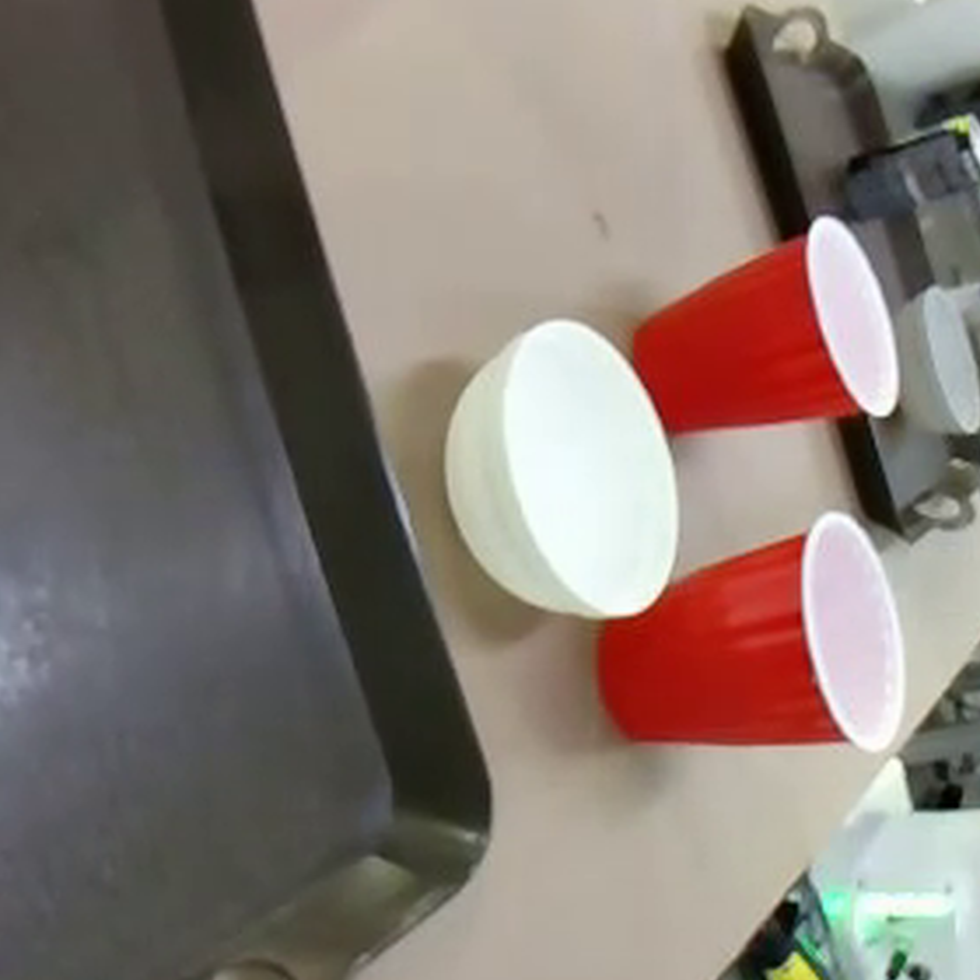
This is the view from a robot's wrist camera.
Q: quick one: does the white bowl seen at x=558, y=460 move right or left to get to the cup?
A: right
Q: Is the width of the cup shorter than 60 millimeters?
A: no
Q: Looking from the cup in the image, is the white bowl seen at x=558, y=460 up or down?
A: up
